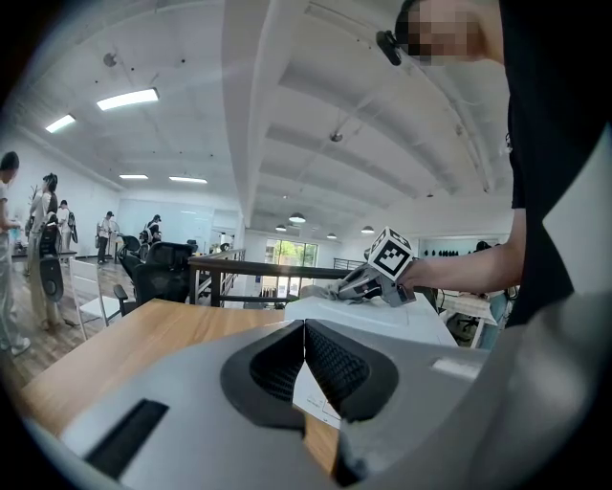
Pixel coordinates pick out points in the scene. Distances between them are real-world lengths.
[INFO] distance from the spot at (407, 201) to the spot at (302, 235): 14.7 ft
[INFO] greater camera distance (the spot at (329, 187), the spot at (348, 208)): the spot at (348, 208)
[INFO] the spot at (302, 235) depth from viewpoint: 20.3 ft
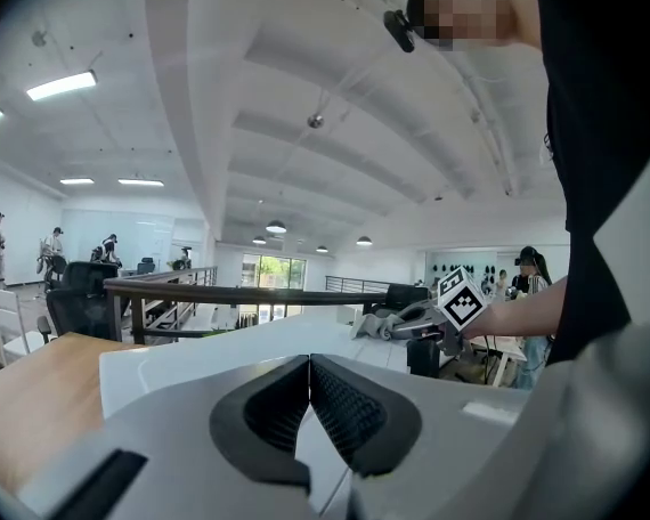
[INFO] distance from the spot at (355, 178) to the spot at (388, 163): 3.2 ft
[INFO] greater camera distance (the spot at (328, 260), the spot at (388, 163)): the spot at (328, 260)
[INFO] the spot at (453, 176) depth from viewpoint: 10.9 ft
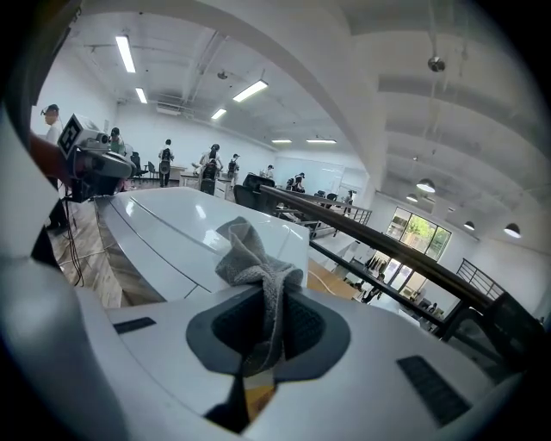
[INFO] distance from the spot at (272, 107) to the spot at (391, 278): 31.5 ft
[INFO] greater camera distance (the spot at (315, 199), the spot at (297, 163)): the spot at (297, 163)
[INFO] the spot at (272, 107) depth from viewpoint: 12.5 ft
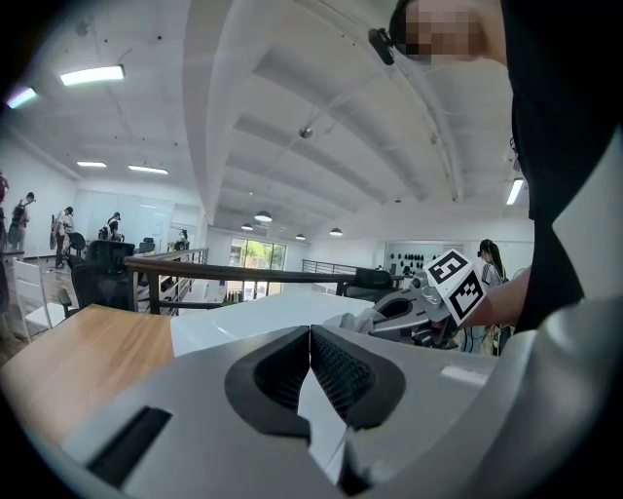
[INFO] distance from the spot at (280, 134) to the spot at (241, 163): 5.4 ft
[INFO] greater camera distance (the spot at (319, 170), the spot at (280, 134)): the spot at (319, 170)
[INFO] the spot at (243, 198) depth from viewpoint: 17.1 ft
